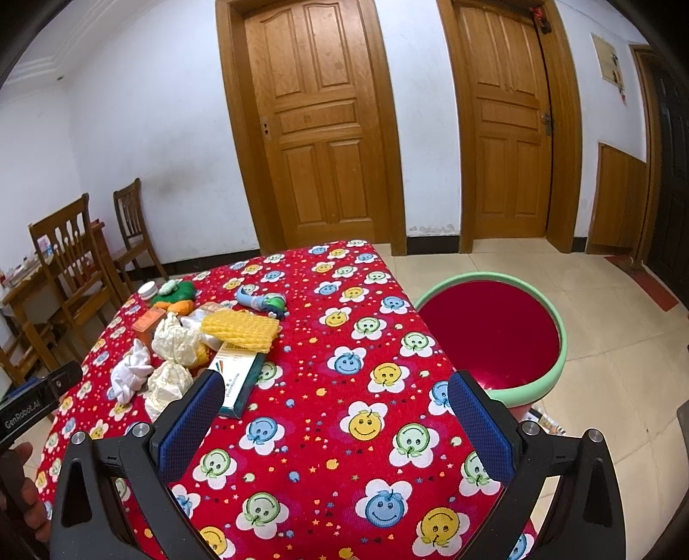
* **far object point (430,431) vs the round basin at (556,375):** round basin at (556,375)
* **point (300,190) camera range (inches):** 67.9
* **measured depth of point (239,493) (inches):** 5.9
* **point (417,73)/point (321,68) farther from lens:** point (321,68)
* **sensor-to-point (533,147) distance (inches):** 51.0
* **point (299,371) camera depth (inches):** 10.1
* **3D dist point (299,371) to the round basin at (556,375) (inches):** 11.3
